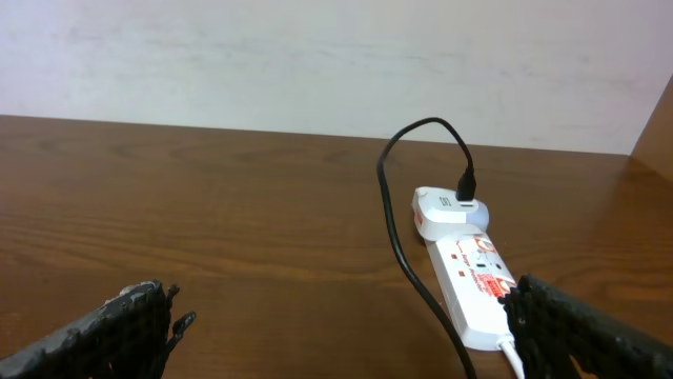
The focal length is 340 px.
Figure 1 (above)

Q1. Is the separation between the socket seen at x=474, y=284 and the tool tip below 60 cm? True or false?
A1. True.

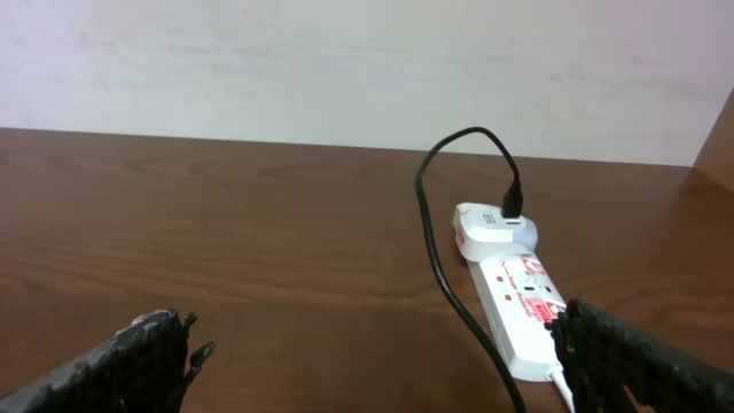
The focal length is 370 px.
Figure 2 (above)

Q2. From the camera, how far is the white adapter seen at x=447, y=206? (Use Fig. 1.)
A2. 34.7 cm.

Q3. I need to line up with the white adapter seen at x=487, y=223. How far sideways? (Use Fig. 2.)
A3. 11.4 cm right.

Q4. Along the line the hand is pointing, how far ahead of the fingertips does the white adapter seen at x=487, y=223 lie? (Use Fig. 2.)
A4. 23.6 cm.

